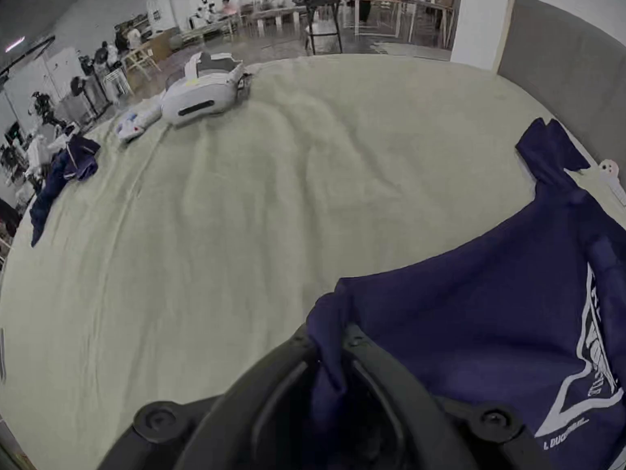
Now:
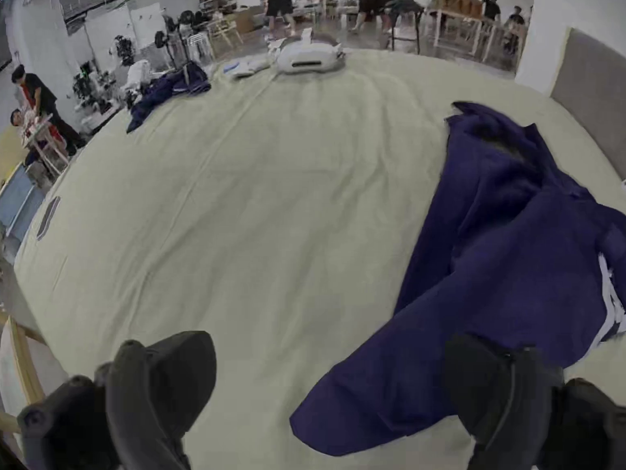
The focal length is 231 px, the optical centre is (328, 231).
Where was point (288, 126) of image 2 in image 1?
[172, 238]
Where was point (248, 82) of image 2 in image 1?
[135, 148]
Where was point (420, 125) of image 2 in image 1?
[360, 188]
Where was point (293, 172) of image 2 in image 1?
[190, 341]
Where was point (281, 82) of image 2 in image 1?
[170, 141]
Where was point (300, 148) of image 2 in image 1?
[190, 287]
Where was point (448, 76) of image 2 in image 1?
[382, 78]
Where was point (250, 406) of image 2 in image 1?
out of view
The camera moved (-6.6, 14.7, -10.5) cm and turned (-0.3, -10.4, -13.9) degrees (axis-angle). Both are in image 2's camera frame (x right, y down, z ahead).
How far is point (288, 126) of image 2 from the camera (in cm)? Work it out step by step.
In image 1: (172, 238)
Lens distortion: too large to triangulate
Depth by eye ≈ 36.3 cm
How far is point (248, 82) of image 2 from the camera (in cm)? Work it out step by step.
In image 1: (135, 148)
Lens distortion: too large to triangulate
Depth by eye ≈ 52.4 cm
